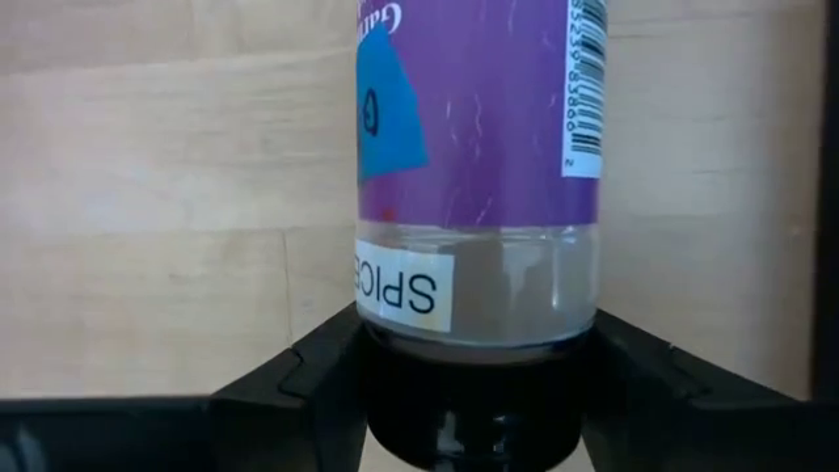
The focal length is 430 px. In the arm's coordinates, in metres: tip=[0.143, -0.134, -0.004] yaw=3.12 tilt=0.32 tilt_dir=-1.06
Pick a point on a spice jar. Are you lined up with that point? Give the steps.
Spice jar: pixel (479, 171)
Where the gripper would land: (462, 311)
Offset right in the image ≈ 0.005 m
Offset up in the image ≈ 0.032 m
Image right, in the arm's axes = (cos(yaw), sin(yaw)) = (cos(3.12), sin(3.12)) = (-1.000, 0.022)
Image up, in the arm's axes = (-sin(yaw), cos(yaw)) = (-0.022, -1.000)
Move = offset right × image right + offset up × image up = 0.005 × (-1.000, 0.022) + 0.032 × (-0.022, -1.000) = (-0.006, -0.032) m
Goal = tip + move = (0.143, -0.134) + (-0.006, -0.032) = (0.137, -0.166) m
Length of the move = √((-0.006)² + (-0.032)²) = 0.033 m
Lined up (within 0.02 m)? 0.033 ≥ 0.02, so no
